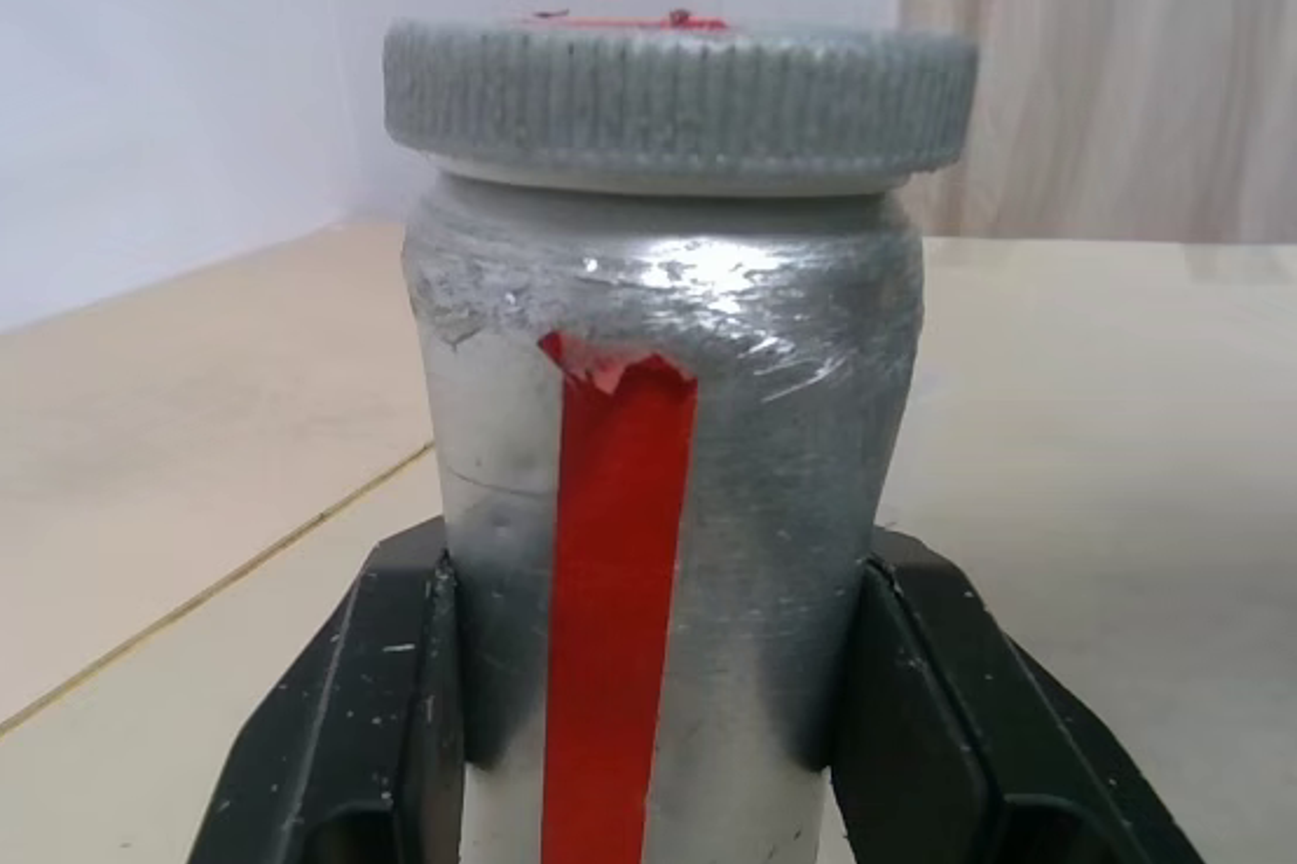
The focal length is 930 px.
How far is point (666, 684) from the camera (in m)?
0.073
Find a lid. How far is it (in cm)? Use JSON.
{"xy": [682, 90], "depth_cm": 5.8}
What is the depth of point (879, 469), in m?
0.074
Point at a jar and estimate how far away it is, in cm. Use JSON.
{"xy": [666, 626], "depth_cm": 6.9}
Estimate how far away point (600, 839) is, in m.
0.078
